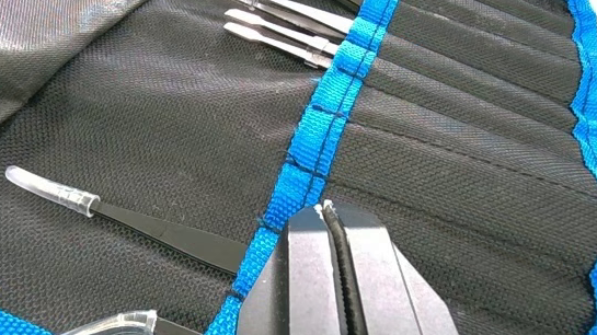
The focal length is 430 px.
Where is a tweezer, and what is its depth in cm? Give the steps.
Pixel: (222, 253)
Edge pixels: (6, 178), (241, 260)
Size in pixels = √((241 − 6)² + (260 − 178)²) = 249 px
Real size ≈ 6.4 cm
Distance = focal length × real size ÷ size in pixels = 430 × 6.4 ÷ 249 = 11.1 cm
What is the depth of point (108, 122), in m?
0.123
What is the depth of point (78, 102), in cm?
12.4
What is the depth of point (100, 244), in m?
0.105
